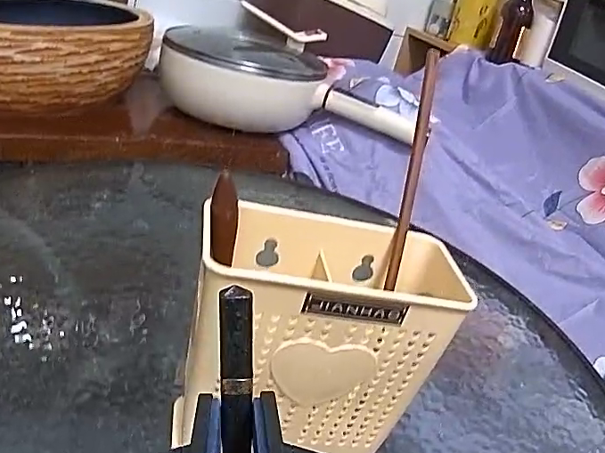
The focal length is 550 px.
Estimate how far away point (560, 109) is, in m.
0.881
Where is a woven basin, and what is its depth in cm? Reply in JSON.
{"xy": [38, 52], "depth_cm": 66.3}
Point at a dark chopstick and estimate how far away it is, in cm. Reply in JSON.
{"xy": [237, 345], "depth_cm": 12.4}
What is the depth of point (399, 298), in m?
0.254
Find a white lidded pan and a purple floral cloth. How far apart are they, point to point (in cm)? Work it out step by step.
White lidded pan: pixel (241, 78), depth ≈ 77.1 cm
Purple floral cloth: pixel (598, 221), depth ≈ 76.5 cm
Offset in the image plane ≈ 62.4 cm
Depth offset = 77.1 - 76.5 = 0.6 cm
Distance = sqrt(offset in the image plane^2 + depth offset^2) = sqrt(62.4^2 + 0.6^2) = 62.4 cm
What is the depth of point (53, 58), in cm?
67.7
